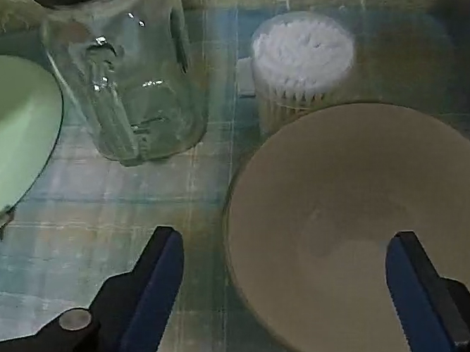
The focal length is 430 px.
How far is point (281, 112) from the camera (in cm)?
23.1
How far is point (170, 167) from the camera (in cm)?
26.6
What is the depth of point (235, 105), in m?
0.295
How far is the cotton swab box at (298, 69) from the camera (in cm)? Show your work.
Real size ≈ 5.3 cm
Edge pixels: (253, 77), (354, 60)
Size in the image = √((354 − 253)² + (77 − 60)²) = 102 px
Depth = focal length × real size ÷ size in the image = 430 × 5.3 ÷ 102 = 22.3 cm
